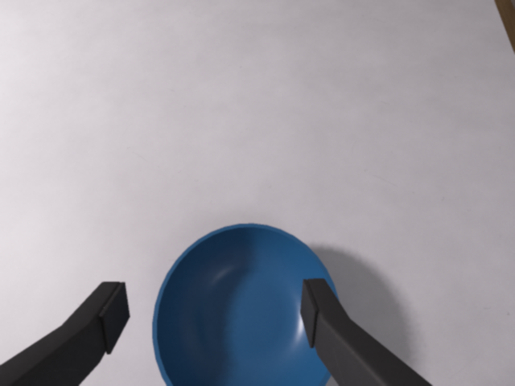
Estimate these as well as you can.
### To have my jaws aim straight at the bowl located at column 238, row 311, which way in my camera view: up or down?
In the camera picture, the jaws need to travel toward the bowl located at column 238, row 311 by going down.

### How far across, left or right, is the bowl located at column 238, row 311 from the jaws (inches)?
With respect to the gripper tips, the lateral displacement of the bowl located at column 238, row 311 is 0.2 inches right.

### Could you work out how far sideways the hand needs to shift to line up with the point at column 63, row 232 (inches)?
With respect to the gripper tips, the lateral displacement of the point at column 63, row 232 is 6.0 inches left.

### in gripper frame, up/down to the point at column 207, row 41 (inches)?
In the wrist camera image, the vertical offset of the point at column 207, row 41 from the gripper's pointing line is 5.8 inches up.

